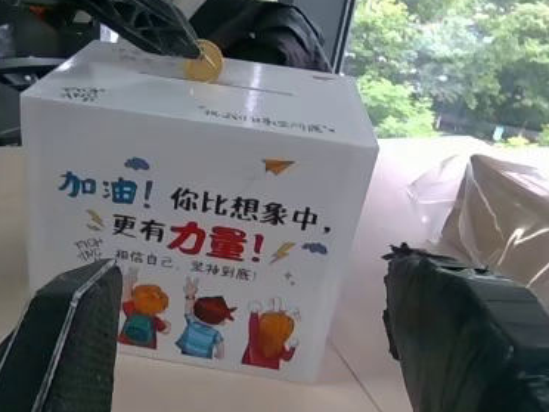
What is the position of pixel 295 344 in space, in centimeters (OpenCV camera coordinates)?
(1.0, 7.1, 30.1)

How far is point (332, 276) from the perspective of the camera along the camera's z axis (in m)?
0.287

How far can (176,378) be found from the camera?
0.313m

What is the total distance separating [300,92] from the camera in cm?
32.5

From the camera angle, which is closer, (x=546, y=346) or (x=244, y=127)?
(x=546, y=346)

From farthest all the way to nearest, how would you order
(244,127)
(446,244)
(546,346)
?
(446,244) → (244,127) → (546,346)

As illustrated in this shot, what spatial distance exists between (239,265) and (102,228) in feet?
0.233

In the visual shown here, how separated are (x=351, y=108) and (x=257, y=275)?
0.326ft

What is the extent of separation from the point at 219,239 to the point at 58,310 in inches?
8.32

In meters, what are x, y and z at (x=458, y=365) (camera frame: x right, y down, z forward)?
(0.024, 0.021, 0.078)

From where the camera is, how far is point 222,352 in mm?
305

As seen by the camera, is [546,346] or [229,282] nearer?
[546,346]

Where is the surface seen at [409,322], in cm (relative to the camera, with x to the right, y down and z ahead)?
(2.1, 1.8, 9.5)

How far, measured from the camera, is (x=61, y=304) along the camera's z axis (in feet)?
0.246

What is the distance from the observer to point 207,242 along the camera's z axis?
286 mm

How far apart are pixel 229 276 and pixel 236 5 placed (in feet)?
2.151

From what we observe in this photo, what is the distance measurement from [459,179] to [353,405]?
21.5 cm

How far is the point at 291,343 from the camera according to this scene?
30.1 centimetres

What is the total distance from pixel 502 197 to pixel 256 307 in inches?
8.54

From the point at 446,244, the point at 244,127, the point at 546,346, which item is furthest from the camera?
the point at 446,244

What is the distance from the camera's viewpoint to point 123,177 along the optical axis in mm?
276

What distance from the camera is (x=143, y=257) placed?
290 millimetres

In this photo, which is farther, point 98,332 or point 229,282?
point 229,282
